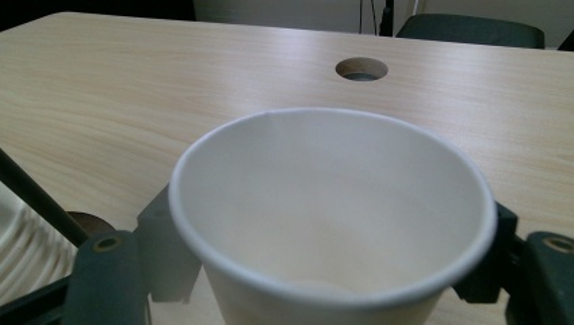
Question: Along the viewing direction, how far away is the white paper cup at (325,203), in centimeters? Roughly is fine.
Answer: It's roughly 10 centimeters from the lens.

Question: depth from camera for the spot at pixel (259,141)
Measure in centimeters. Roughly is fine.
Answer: I'd say 9 centimeters.

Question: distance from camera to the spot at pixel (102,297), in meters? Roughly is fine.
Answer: Looks like 0.05 meters.

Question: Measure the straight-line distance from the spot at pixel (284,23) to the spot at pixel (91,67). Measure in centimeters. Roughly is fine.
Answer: I'd say 129 centimeters.

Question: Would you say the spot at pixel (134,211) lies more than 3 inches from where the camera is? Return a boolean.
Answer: true

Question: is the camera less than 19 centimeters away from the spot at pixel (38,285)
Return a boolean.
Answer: true

